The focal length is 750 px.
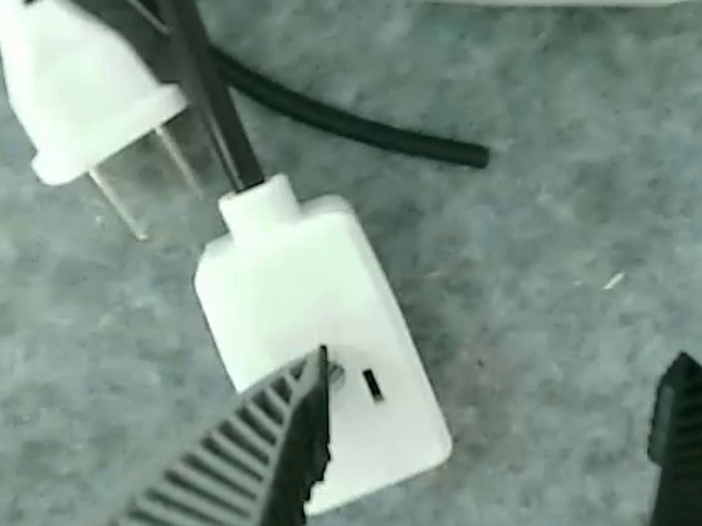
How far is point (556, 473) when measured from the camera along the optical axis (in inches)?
6.08

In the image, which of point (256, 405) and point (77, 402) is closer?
point (256, 405)

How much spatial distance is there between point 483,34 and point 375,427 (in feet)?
0.24

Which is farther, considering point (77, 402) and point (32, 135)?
point (77, 402)

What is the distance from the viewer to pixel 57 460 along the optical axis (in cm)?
14.5

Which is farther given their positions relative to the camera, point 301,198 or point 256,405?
point 301,198

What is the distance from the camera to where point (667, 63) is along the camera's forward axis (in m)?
0.14

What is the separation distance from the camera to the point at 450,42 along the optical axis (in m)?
0.13

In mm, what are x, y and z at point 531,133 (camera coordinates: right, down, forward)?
(34, -24, 136)

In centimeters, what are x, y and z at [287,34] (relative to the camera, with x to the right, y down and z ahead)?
(-1.1, -3.9, 12.9)

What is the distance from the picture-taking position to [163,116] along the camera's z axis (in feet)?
0.40

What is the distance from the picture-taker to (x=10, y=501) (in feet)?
0.48

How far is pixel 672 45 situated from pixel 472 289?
59 mm

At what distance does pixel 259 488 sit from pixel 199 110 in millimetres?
59

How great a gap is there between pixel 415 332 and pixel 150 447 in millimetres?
54

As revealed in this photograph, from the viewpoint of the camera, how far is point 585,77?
134 millimetres

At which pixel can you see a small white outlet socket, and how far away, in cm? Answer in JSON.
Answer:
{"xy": [312, 317], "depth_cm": 12.6}

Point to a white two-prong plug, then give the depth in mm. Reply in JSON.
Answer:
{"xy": [65, 77], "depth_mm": 115}

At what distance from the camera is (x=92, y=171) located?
127 millimetres
